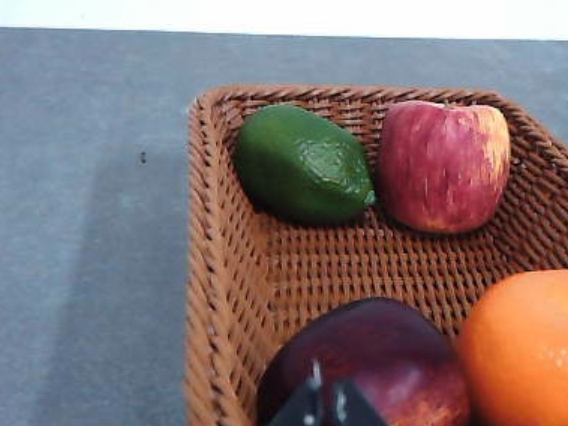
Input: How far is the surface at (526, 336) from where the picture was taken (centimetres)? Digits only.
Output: 22
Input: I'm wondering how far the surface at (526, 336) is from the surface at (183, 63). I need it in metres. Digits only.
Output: 0.48
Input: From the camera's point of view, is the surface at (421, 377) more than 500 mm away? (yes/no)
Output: no
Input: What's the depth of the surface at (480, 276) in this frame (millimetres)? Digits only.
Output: 342
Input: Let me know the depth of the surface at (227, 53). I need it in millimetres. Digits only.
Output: 666
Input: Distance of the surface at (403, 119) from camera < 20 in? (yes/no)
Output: yes
